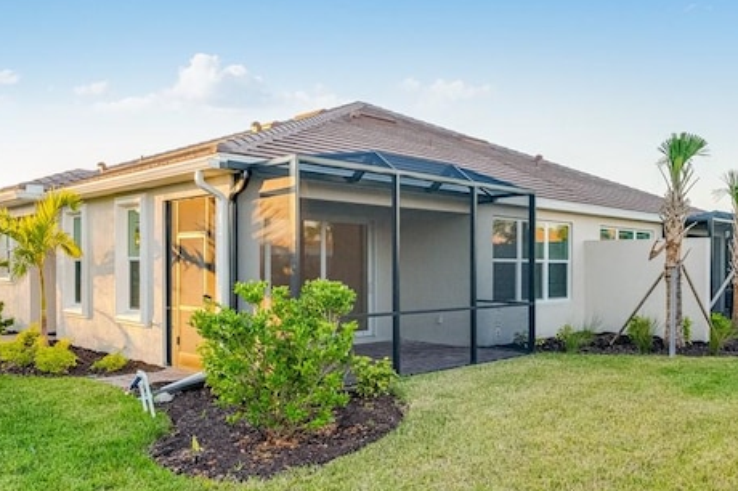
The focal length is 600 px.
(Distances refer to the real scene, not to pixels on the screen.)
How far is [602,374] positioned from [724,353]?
3758mm

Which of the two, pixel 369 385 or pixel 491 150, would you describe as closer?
pixel 369 385

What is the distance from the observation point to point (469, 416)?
620 centimetres

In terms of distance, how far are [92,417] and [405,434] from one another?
326 cm

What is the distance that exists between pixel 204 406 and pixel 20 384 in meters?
3.00

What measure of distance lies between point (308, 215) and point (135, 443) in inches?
248

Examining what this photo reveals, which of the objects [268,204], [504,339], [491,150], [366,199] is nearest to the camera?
[268,204]

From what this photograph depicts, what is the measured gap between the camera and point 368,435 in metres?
5.55

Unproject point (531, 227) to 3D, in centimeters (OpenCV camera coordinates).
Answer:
(285, -32, 1043)

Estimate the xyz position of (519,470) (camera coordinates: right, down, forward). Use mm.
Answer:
(1154, 1733, 4491)

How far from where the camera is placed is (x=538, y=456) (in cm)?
483

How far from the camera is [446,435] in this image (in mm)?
5491

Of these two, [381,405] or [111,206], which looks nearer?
[381,405]

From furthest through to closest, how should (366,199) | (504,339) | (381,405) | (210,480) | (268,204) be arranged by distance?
(504,339)
(366,199)
(268,204)
(381,405)
(210,480)

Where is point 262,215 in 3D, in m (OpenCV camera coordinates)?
(-1.40, -0.39, 8.06)

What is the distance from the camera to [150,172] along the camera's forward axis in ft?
29.4

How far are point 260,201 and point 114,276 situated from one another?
381cm

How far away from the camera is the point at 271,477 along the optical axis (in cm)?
451

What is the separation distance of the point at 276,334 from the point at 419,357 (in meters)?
5.51

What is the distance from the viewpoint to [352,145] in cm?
1014

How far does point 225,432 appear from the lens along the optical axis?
18.6 ft

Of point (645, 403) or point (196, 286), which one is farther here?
point (196, 286)

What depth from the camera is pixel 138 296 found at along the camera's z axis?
1016cm
